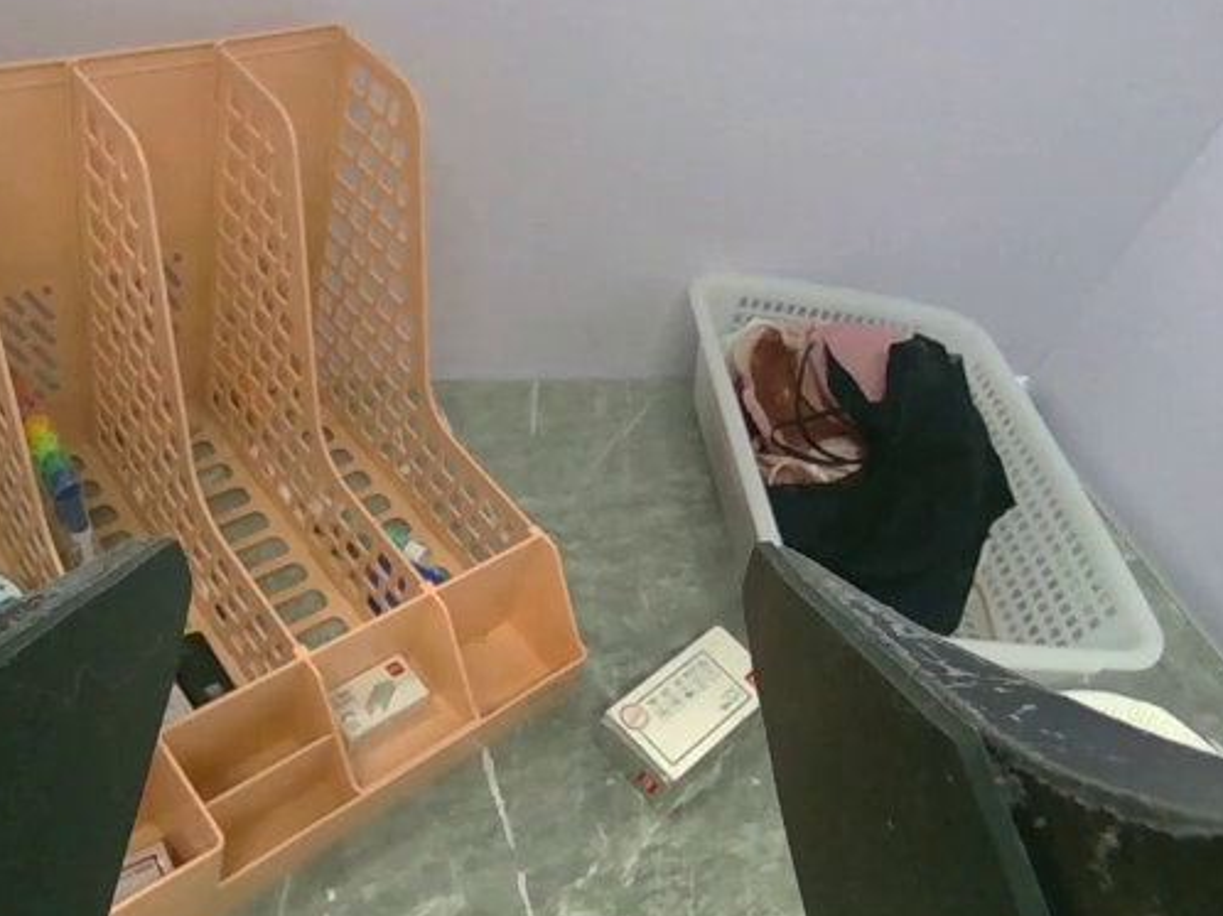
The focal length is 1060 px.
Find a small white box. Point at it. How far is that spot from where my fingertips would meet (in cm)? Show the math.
Where the fingertips would meet: pixel (462, 564), depth ≈ 14.9 cm
Small white box: pixel (686, 708), depth ≈ 62.4 cm
Forward = object depth − fingertip depth = 62.4 − 14.9 = 47.5 cm
Right of the fingertips ≈ 11.2 cm
Down from the fingertips ≈ 14.1 cm
Distance = √(forward² + right² + down²) = √(47.5² + 11.2² + 14.1²) = 50.8 cm
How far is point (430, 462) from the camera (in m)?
0.682
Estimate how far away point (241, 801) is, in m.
0.508
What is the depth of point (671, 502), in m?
0.794
